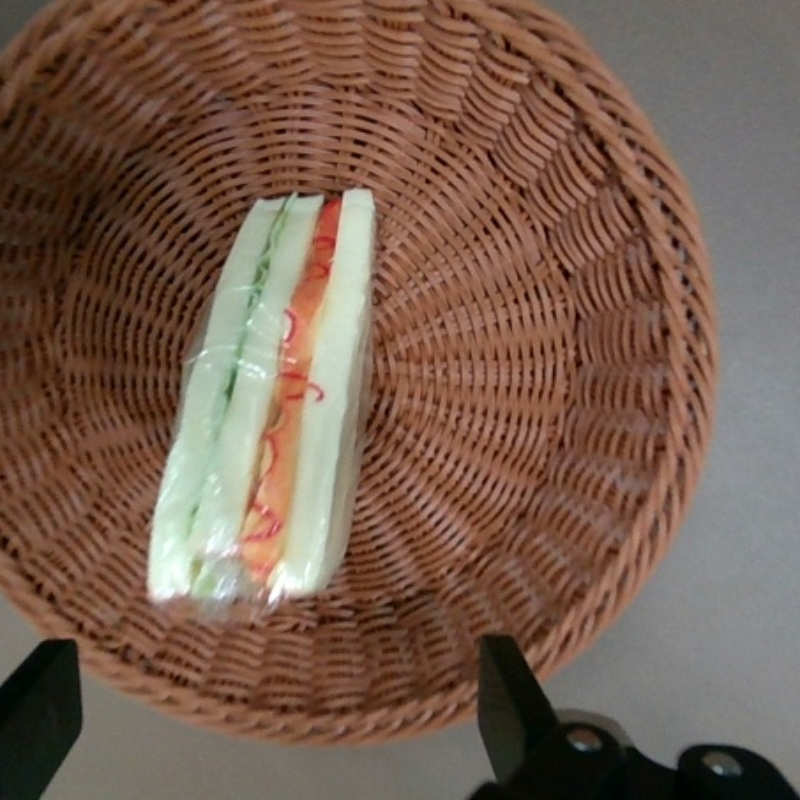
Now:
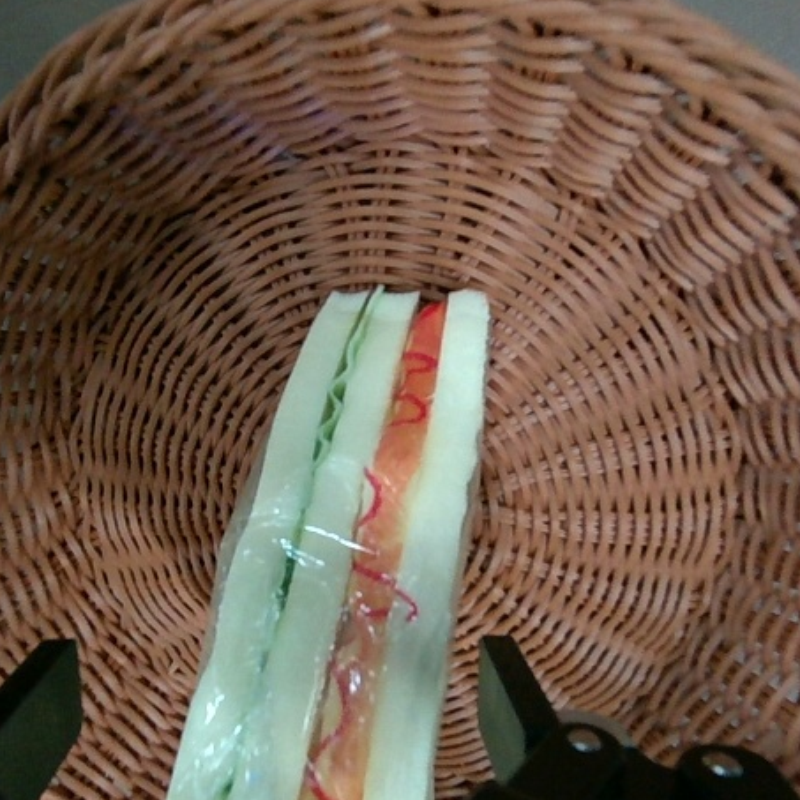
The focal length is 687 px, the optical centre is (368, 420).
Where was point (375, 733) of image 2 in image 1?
[296, 469]
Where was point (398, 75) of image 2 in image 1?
[296, 29]
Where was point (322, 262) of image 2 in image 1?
[250, 179]
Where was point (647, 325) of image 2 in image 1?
[497, 216]
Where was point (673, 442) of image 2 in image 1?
[523, 304]
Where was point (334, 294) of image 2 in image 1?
[260, 200]
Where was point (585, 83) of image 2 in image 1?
[427, 30]
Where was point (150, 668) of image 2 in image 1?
[130, 530]
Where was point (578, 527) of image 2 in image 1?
[456, 373]
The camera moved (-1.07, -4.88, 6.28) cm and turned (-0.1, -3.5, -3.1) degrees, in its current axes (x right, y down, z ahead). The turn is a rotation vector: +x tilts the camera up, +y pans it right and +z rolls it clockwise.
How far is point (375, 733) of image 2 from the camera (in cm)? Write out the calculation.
Match in image 1: (296, 469)
Lens distortion: small
With the camera's turn undone = (296, 469) rotated by (0.1, 3.5, 3.1) degrees = (336, 465)
Shift in y = 465 - 733 = -268 px
Pixels from centre = 465 - 420 = 45 px
Depth = (focal length * move down - pixels from centre * move ahead) / shift = (687 * (-4.88) - 45 * 6.28) / (-268) = (-3352.56 - 282.6) / (-268) = -3635.16 / (-268) = 13.6 cm
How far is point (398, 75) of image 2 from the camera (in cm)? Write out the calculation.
Match in image 1: (296, 29)
Lens distortion: small
With the camera's turn undone = (296, 29) rotated by (0.1, 3.5, 3.1) degrees = (359, 27)
Shift in y = 27 - 75 = -48 px
Pixels from centre = 27 - 420 = -393 px
Depth = (focal length * move down - pixels from centre * move ahead) / shift = (687 * (-4.88) - (-393) * 6.28) / (-48) = (-3352.56 - (-2468.04)) / (-48) = -884.52 / (-48) = 18.4 cm
